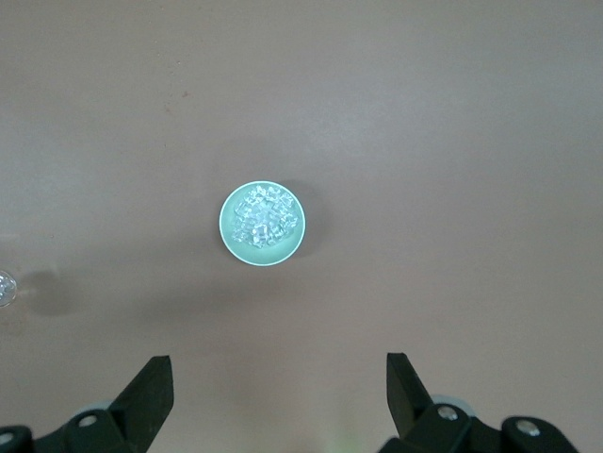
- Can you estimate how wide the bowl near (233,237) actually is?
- Around 13.5 cm across.
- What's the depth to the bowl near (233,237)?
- The bowl near (233,237) sits about 59.2 cm away.
